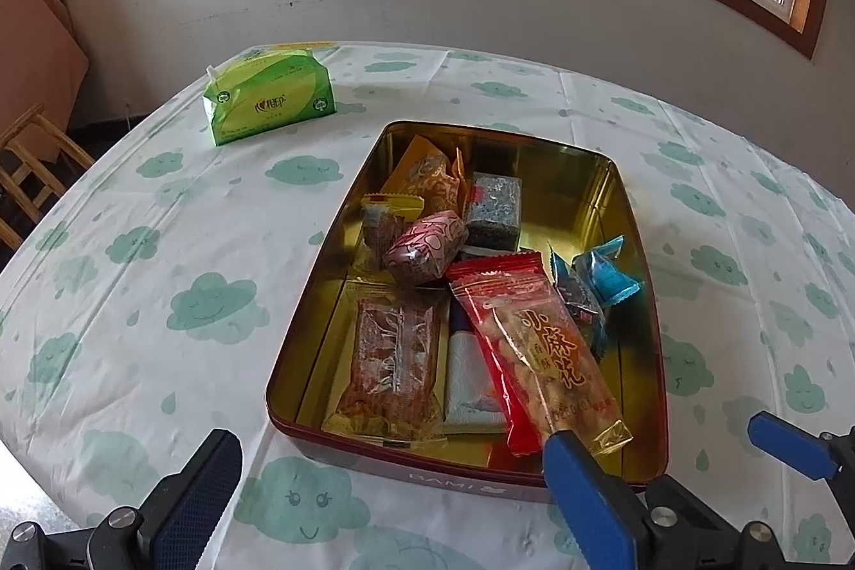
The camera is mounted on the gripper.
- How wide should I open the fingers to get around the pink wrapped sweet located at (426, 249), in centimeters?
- ~3.1 cm.
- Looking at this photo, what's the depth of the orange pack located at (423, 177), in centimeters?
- ~26.5 cm.
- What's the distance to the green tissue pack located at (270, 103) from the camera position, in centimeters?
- ~34.2 cm.
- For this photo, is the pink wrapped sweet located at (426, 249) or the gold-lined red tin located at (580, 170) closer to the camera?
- The pink wrapped sweet.
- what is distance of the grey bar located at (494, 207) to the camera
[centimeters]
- ~24.5 cm.
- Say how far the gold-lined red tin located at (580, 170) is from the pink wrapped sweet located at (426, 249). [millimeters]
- ~160 mm.
